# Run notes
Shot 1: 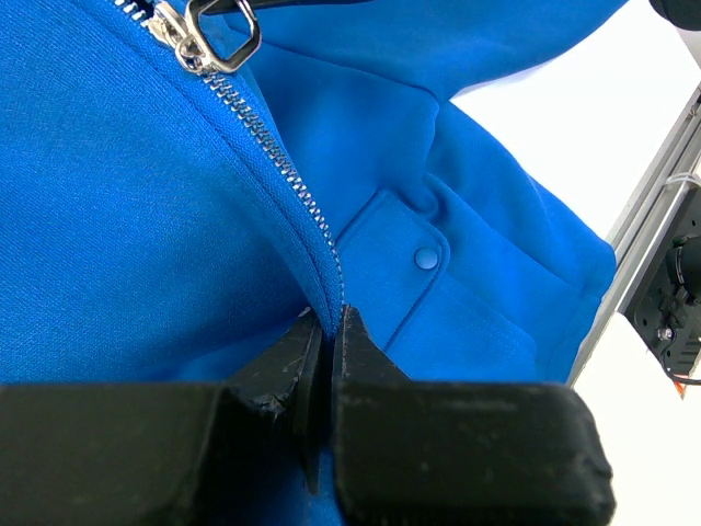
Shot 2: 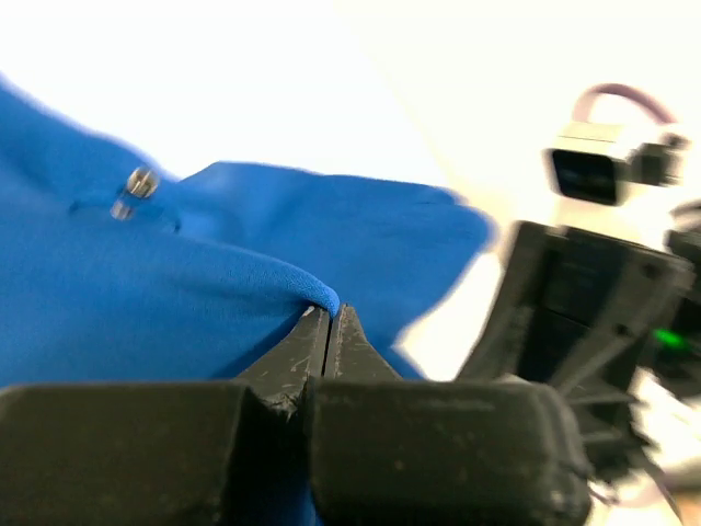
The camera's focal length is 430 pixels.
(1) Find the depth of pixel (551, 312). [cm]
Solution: 25.2 centimeters
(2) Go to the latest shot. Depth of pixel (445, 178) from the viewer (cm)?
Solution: 77.7 centimeters
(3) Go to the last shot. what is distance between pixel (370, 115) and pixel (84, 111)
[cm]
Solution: 47.5 centimeters
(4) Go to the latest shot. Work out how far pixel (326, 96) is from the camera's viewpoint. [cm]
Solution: 66.6 centimeters
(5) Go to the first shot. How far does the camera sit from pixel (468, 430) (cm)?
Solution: 3.2 centimeters
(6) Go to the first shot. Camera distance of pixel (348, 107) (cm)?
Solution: 24.9 centimeters
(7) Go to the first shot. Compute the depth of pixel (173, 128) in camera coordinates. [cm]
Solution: 10.5 centimeters
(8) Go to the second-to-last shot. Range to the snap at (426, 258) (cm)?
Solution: 27.2 centimeters
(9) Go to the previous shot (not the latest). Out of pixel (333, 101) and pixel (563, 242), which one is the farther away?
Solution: Pixel (563, 242)
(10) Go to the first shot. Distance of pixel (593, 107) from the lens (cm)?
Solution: 40.9 centimeters
